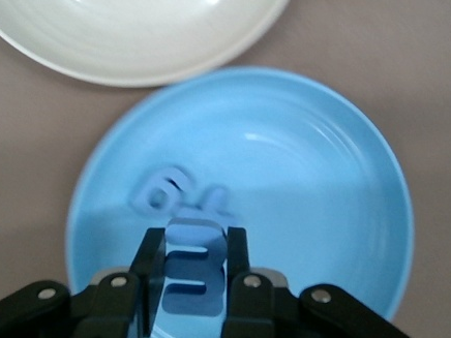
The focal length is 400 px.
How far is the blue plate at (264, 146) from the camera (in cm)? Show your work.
Physical size ~ 18.6 cm
Edge pixels: (82, 172), (410, 201)
Apparent size = sqrt((410 - 82)**2 + (201 - 172)**2) = 329 px
Distance = focal length * physical size / apparent size = 400 * 18.6 / 329 = 22.6 cm
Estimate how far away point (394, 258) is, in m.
0.240
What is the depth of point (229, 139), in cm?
24.0
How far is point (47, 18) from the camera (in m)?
0.221
